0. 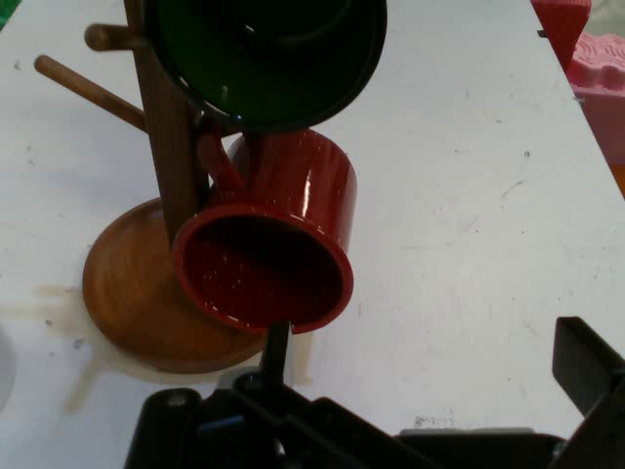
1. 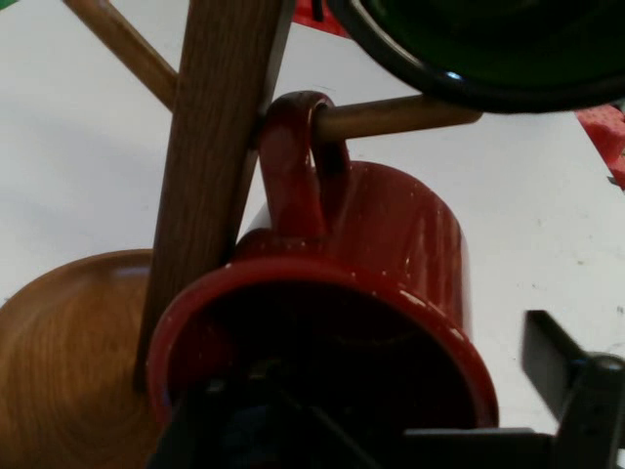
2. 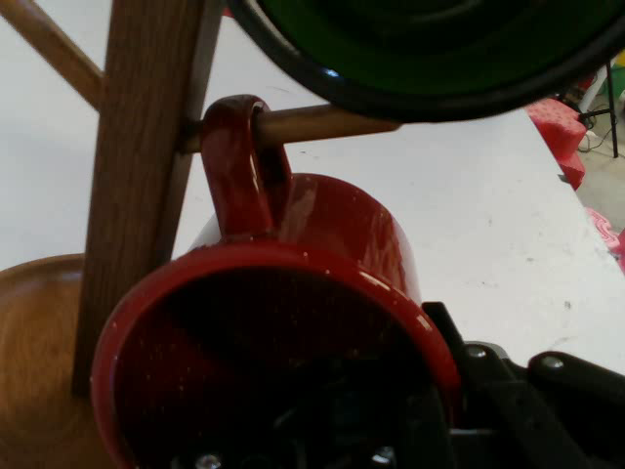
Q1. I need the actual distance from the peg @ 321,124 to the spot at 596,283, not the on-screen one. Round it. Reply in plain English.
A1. roughly 15 in

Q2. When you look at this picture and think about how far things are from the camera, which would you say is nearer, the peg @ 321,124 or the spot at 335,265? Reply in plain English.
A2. The spot at 335,265 is nearer the lens.

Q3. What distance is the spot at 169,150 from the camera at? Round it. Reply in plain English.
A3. That's 6 in.

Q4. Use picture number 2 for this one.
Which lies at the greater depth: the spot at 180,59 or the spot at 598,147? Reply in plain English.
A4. It would be the spot at 598,147.

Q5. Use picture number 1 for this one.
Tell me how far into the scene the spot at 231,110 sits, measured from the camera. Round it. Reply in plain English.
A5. The depth is 6 in.

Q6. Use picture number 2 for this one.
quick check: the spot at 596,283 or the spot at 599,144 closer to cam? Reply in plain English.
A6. The spot at 596,283 is in front.

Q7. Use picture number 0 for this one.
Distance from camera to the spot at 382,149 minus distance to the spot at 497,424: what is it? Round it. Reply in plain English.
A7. Around 7 in deeper.

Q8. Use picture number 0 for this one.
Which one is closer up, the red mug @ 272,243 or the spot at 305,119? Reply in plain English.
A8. Going with the spot at 305,119.

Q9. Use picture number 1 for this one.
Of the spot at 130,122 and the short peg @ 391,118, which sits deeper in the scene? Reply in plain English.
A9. Probably the spot at 130,122.

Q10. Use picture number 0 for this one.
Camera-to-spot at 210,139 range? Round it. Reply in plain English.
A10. Roughly 12 in.

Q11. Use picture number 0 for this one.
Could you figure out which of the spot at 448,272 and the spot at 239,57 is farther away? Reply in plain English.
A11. The more distant is the spot at 448,272.

